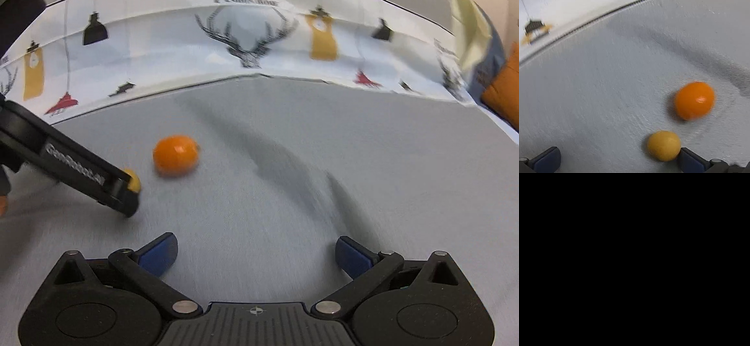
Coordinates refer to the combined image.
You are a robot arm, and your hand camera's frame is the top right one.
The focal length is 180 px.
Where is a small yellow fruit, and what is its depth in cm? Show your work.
Location: (664, 145)
Opposite edges: (645, 146), (681, 146)
Size in pixels = 681 - 645 = 36 px
Real size ≈ 2.9 cm
Distance = focal length * real size / size in pixels = 180 * 2.9 / 36 = 14.5 cm
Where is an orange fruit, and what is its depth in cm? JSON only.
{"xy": [694, 103], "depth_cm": 14.4}
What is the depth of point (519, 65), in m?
0.204
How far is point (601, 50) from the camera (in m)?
0.205
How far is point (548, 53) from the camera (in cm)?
21.0
